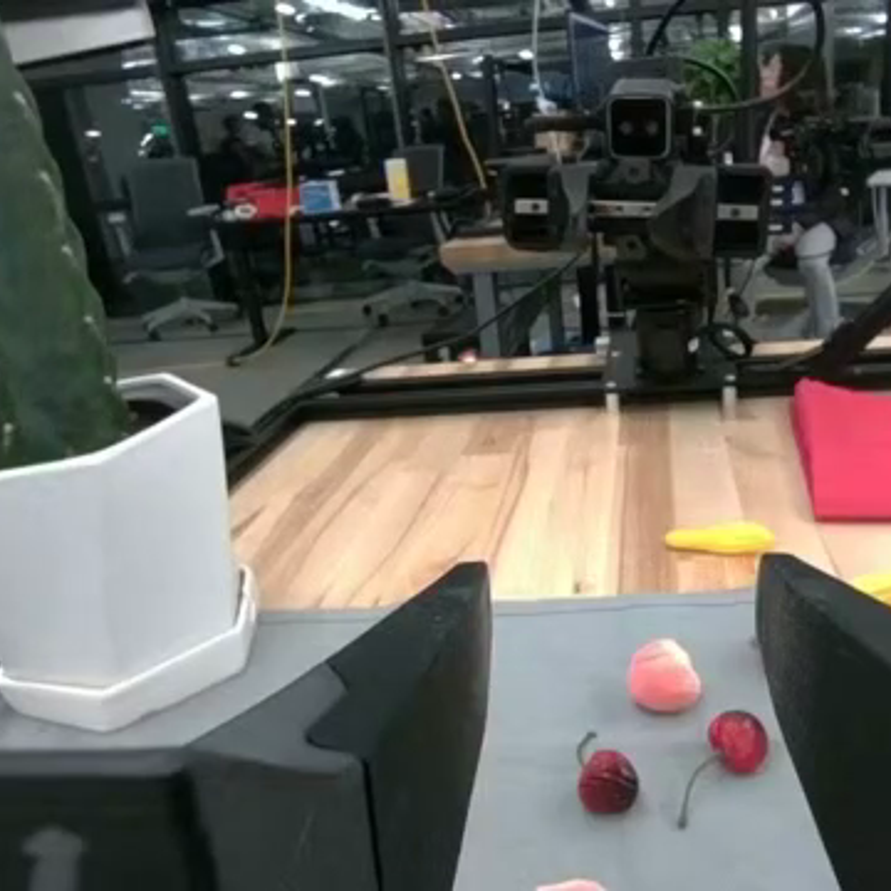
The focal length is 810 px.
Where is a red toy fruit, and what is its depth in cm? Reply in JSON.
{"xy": [605, 788], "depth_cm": 30.7}
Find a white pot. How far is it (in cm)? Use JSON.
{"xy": [105, 592], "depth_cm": 35.9}
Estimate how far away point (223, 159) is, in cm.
457.6
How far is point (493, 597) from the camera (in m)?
0.467
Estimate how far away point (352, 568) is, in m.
0.515
